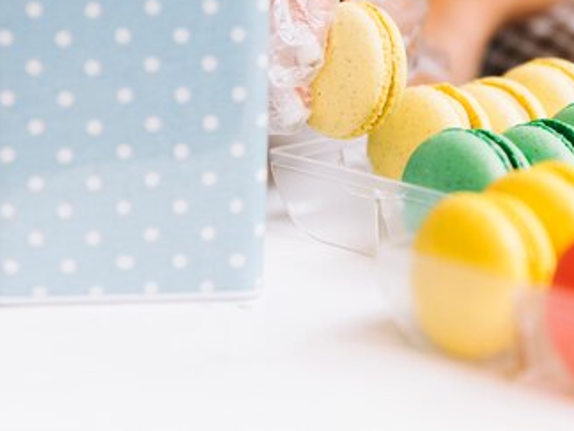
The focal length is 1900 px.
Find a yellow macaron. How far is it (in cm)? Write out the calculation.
Location: (358, 71)
Edges: (339, 137), (376, 7)
Apparent size = √((376 − 339)² + (137 − 7)²) = 135 px
Real size ≈ 4.4 cm
Depth = focal length × real size / apparent size = 1900 × 4.4 / 135 = 61.9 cm
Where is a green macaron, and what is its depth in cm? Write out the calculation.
Location: (461, 160)
Edges: (406, 167), (523, 153)
Apparent size = √((523 − 406)² + (167 − 153)²) = 118 px
Real size ≈ 3.5 cm
Depth = focal length × real size / apparent size = 1900 × 3.5 / 118 = 56.4 cm
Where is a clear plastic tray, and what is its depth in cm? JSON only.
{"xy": [351, 190], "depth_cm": 60.3}
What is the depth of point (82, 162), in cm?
54.7
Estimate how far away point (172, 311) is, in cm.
55.4
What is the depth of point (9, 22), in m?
0.540
